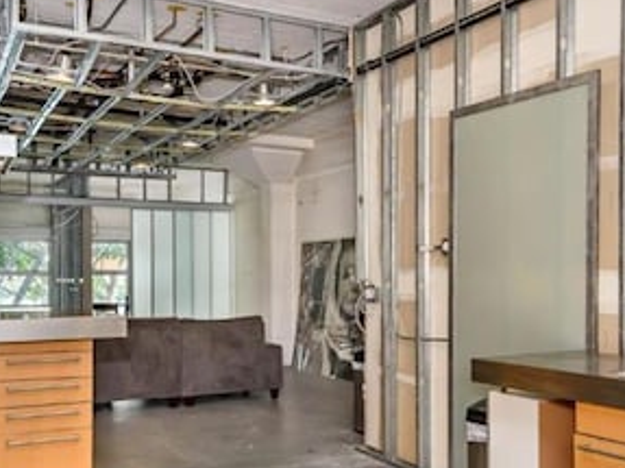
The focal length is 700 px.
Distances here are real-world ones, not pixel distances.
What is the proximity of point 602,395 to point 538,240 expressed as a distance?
1.32 metres

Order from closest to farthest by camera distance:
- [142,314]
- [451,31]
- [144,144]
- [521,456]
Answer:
[521,456], [451,31], [144,144], [142,314]

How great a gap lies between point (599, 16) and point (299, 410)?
177 inches

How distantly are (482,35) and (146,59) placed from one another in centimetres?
252

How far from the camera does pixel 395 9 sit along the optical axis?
4.91 metres

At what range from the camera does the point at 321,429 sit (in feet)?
19.0

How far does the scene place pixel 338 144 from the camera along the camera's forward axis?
9.23 m

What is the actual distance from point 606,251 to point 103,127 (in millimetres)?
6250

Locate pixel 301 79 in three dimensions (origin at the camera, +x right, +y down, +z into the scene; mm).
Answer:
(-93, -1264, 5924)

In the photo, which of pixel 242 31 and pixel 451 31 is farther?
pixel 242 31

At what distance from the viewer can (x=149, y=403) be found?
6881 millimetres

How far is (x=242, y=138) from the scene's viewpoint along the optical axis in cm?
857

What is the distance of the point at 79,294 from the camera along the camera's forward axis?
409 inches

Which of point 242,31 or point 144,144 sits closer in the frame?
point 242,31

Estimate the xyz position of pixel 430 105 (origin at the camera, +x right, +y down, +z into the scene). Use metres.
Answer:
(0.75, -0.81, 4.55)

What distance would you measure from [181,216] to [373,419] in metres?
7.01

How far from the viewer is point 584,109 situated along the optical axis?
134 inches

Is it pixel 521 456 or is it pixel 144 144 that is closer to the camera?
pixel 521 456

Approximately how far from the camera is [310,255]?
9.94 m

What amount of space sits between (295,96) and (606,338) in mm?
3891

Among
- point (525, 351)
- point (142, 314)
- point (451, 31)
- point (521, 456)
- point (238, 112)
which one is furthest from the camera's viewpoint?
point (142, 314)

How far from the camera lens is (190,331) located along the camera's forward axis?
6.81 metres

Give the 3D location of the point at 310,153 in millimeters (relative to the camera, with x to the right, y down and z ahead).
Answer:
(-34, -1097, 9858)
